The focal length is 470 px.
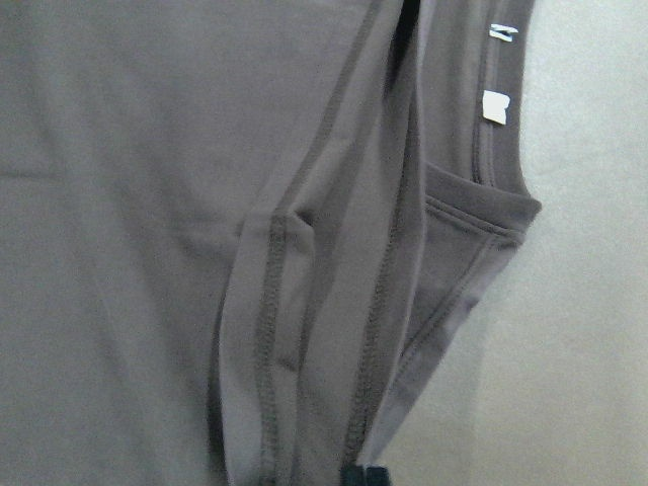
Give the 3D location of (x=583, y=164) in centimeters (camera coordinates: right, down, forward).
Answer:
(12.7, -3.8, 22.9)

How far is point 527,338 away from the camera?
19.7 centimetres

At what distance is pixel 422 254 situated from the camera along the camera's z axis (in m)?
0.210

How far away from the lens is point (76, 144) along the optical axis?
8.75 inches

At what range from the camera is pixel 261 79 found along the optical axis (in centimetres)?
24.5

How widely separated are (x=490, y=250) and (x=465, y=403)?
0.223ft

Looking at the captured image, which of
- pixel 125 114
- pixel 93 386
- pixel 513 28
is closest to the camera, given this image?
pixel 93 386

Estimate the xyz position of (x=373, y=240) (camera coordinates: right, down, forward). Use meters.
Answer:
(0.022, 0.000, 0.212)

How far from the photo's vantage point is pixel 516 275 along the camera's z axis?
0.680 ft

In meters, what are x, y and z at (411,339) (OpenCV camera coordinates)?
(0.036, 0.041, 0.193)

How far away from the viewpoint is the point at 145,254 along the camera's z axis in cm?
20.9

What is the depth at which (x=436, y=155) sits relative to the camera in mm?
231

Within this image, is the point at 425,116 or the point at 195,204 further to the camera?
the point at 425,116

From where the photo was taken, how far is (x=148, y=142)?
0.229 metres

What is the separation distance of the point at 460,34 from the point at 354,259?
0.144 meters

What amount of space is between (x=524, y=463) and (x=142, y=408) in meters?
0.149

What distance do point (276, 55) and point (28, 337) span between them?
0.179 metres

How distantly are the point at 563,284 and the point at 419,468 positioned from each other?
0.101 m

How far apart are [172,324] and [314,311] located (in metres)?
0.060

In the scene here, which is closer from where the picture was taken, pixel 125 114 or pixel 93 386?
pixel 93 386

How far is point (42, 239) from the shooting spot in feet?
0.678

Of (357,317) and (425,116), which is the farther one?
(425,116)

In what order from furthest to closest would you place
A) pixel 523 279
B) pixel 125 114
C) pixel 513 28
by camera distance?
pixel 513 28 → pixel 125 114 → pixel 523 279
